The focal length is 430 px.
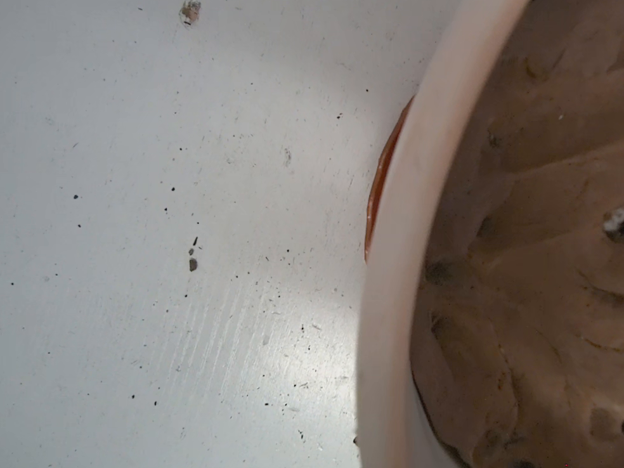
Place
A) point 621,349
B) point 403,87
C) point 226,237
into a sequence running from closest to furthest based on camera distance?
point 621,349 < point 403,87 < point 226,237

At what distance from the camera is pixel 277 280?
220 mm

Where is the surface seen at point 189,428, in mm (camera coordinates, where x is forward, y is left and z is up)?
(237, 59, -93)

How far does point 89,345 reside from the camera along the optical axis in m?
0.238

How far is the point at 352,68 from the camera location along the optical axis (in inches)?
7.95

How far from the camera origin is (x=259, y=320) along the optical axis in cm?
22.3

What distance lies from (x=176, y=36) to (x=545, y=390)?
0.207 m

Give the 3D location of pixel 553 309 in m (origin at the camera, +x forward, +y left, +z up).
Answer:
(0.097, -0.061, -0.018)

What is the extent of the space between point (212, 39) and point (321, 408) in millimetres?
178

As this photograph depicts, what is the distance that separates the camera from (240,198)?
220mm

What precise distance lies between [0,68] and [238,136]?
0.354 feet

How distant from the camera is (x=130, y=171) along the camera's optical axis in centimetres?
22.8

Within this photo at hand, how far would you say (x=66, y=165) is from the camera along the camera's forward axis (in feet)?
0.762

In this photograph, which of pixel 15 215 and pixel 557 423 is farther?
pixel 15 215

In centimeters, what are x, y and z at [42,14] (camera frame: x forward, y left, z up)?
(22.4, 11.6, 9.2)

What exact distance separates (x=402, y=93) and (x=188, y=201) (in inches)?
4.52

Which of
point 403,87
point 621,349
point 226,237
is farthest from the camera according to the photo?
point 226,237

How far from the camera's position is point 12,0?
0.225 meters

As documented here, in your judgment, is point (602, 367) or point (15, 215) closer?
point (602, 367)

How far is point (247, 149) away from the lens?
21.8 cm

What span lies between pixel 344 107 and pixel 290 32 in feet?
0.131

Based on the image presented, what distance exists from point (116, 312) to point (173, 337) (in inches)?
1.13

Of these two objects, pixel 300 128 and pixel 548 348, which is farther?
pixel 300 128
